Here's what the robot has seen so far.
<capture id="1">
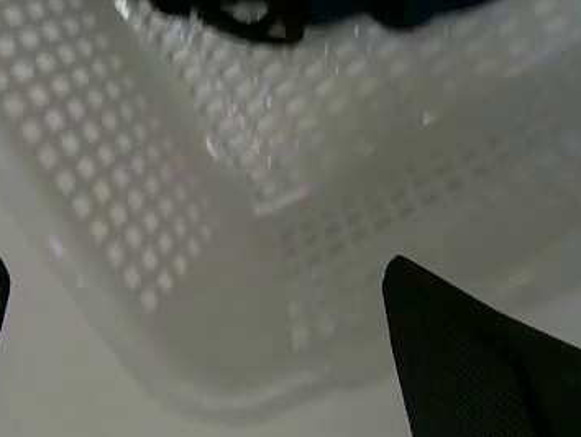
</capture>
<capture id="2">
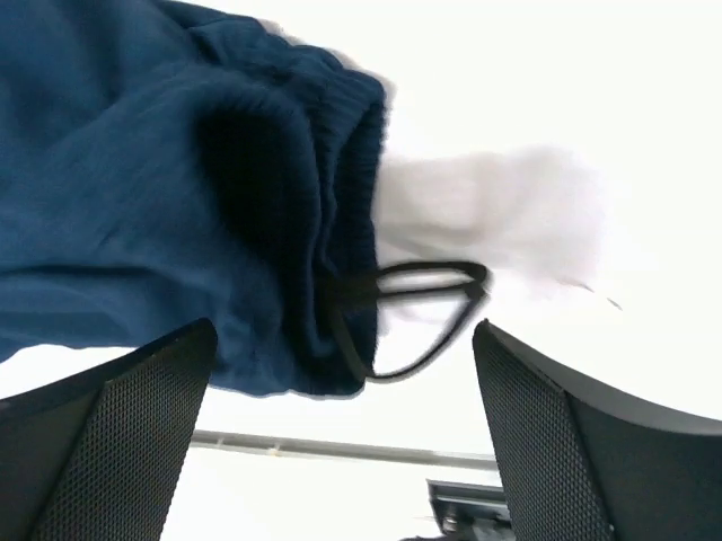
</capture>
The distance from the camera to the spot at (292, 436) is 13.4 inches.
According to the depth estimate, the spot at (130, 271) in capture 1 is 8.8 inches from the camera.
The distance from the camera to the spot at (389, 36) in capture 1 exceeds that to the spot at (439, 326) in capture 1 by 6.4 inches.
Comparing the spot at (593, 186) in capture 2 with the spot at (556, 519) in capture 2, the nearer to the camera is the spot at (556, 519) in capture 2.
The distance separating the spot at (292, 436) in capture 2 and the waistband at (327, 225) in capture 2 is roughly 8.9 inches.
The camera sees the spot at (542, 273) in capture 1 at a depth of 8.0 inches.
